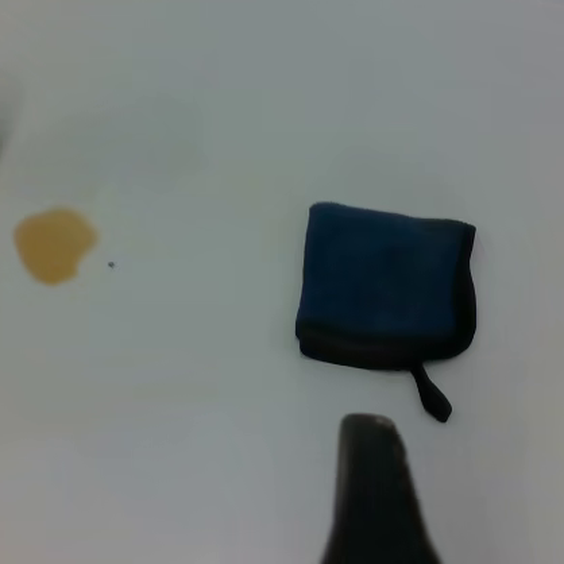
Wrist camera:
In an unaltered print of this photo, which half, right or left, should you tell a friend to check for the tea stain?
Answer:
left
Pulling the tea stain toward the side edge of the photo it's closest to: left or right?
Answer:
left
